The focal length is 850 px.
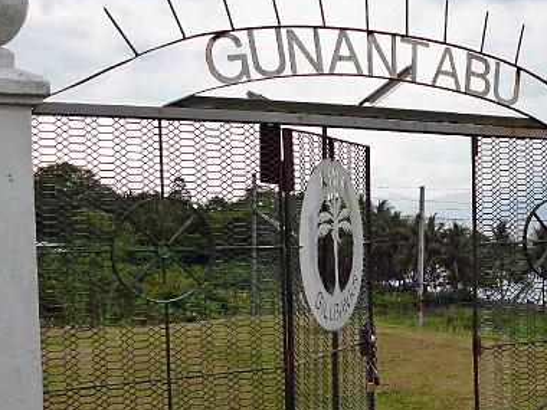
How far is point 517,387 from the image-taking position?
4.35m

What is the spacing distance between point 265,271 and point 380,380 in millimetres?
5415

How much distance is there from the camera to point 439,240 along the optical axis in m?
19.5

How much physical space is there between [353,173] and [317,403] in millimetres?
1186

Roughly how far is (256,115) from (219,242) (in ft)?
1.83

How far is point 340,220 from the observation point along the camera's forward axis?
4119mm

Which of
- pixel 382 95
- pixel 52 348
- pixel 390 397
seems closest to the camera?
pixel 52 348

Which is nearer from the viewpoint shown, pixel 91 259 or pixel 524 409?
pixel 91 259

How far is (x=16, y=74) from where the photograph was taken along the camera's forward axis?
128 inches

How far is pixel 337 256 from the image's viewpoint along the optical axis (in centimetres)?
407

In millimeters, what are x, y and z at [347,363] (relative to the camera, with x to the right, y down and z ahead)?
(388, 833, 4415)

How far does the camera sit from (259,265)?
3.76 meters

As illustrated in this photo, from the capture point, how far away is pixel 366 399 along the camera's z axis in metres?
4.60

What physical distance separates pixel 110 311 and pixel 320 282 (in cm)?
98

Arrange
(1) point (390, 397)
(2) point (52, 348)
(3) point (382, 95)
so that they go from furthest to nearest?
1. (1) point (390, 397)
2. (3) point (382, 95)
3. (2) point (52, 348)

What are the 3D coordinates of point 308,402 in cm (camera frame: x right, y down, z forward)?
(17, 95, 403)

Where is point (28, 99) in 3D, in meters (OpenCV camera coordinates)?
(-0.87, -0.37, 3.25)

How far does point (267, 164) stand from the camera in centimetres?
374

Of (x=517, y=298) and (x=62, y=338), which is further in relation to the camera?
(x=517, y=298)

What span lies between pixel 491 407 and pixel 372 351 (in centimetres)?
73

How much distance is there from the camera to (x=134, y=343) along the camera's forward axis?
12.0 ft

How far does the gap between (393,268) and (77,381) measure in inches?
620

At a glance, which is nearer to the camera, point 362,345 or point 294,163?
point 294,163
